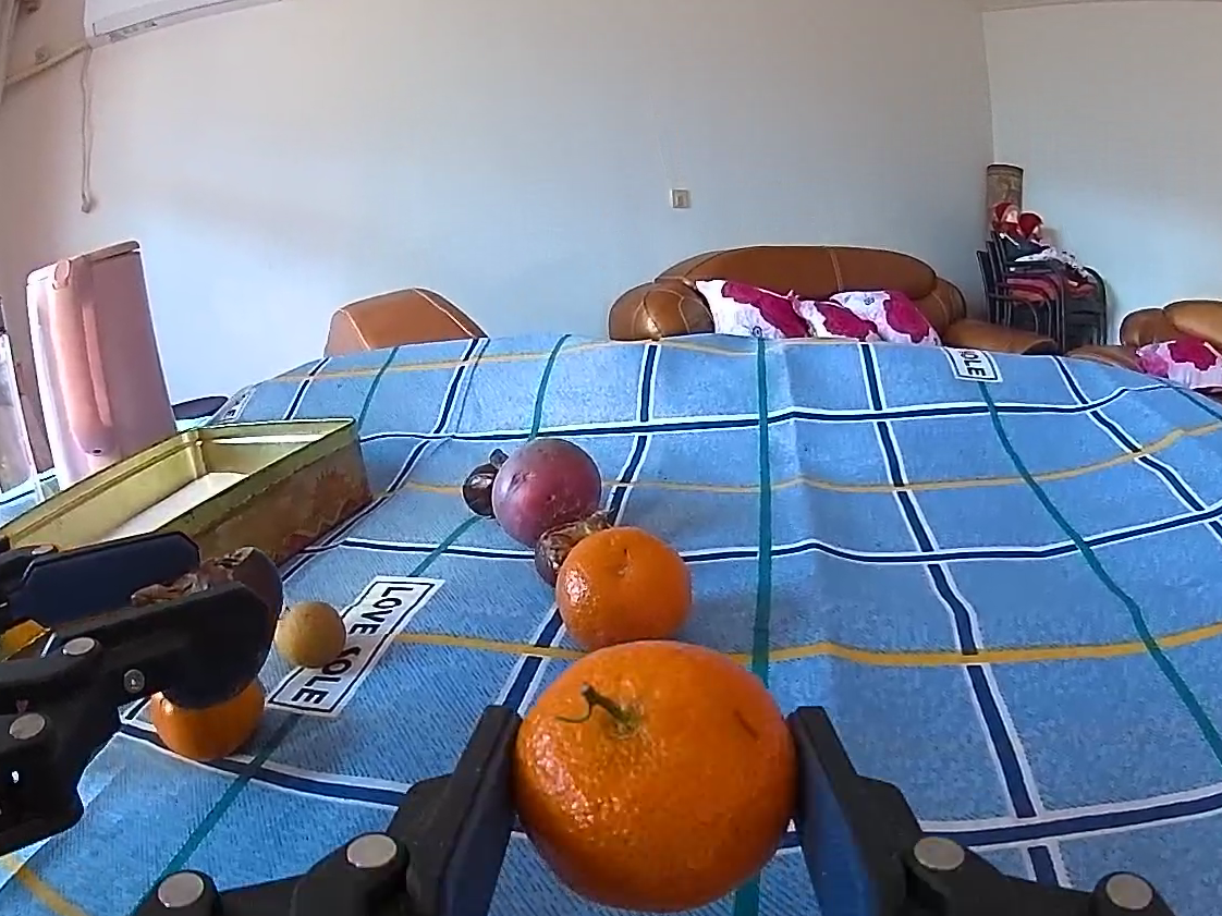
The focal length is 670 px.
(1) For the blue checked cloth at (1067, 603) to end up at the small yellow fruit at (312, 633), does it shift right or left?
Solution: left
(2) Considering only horizontal position, should the pink kettle be moved right or left to be centred in the frame?
Solution: right
(3) Toward the pink kettle: does the small yellow fruit at (312, 633) go closer to the camera or farther from the camera?
Solution: farther
(4) Which direction, right or left, gets the small orange at (656, 770) over to the small yellow fruit at (312, 633)?
Solution: left
(5) Is the width of the small orange at (656, 770) over 3 centimeters? Write 1 for yes and 0 for no.
Solution: 1
(6) Imagine the robot picked up the blue checked cloth at (1067, 603) and placed it at the small orange at (656, 770). Would it have moved the object closer to the camera or farther from the camera?
Solution: closer
